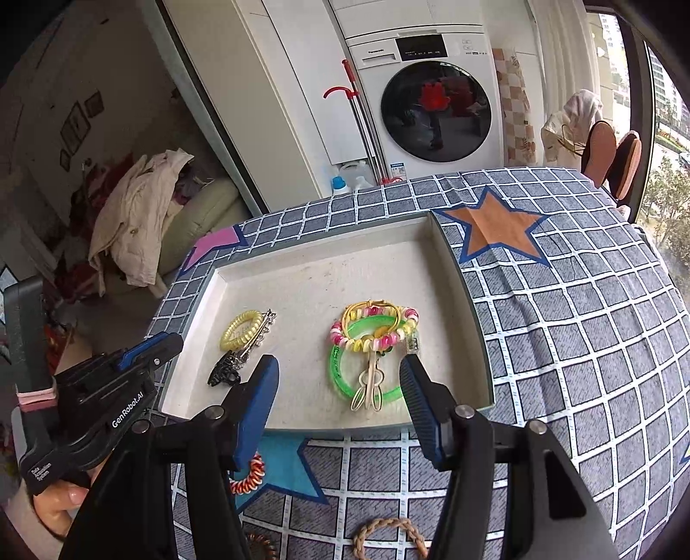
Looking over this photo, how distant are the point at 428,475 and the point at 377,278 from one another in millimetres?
193

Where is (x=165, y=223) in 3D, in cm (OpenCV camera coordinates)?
(-71.0, -29.4, 90.4)

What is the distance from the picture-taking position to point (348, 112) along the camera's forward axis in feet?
3.28

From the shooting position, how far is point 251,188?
1.06 meters

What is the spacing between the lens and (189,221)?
844 mm

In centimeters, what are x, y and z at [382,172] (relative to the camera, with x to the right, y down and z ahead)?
(20.2, -55.0, 110.2)

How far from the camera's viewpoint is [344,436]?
18.0cm

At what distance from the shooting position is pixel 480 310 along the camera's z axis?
0.21 meters

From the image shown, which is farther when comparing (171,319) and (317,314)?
(171,319)

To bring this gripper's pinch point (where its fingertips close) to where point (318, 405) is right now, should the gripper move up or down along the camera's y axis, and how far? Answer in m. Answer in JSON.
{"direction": "down", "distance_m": 0.053}

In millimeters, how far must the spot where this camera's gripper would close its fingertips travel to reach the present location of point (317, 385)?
95

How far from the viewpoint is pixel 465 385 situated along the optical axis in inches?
6.77

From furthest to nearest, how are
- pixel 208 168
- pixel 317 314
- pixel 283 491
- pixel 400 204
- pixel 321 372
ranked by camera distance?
1. pixel 208 168
2. pixel 400 204
3. pixel 317 314
4. pixel 321 372
5. pixel 283 491

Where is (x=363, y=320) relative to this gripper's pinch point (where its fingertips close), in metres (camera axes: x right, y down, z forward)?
(0.021, -0.014, 0.096)

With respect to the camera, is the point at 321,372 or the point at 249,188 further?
the point at 249,188

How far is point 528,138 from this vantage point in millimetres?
859

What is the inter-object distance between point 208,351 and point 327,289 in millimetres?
160

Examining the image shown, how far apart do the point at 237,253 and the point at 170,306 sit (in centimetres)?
14.9

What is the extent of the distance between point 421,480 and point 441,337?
116 millimetres

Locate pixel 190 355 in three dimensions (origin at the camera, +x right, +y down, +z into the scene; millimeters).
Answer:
(-169, 70, 268)

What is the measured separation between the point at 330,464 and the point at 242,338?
146mm

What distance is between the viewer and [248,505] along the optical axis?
6.16 inches

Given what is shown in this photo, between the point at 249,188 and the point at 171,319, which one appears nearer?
the point at 171,319

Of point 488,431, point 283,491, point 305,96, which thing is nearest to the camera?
point 488,431

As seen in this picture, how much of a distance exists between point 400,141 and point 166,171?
41.20 inches

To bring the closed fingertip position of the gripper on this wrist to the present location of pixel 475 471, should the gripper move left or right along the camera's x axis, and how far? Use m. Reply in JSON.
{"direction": "right", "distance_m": 0.034}

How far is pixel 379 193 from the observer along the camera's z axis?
380 mm
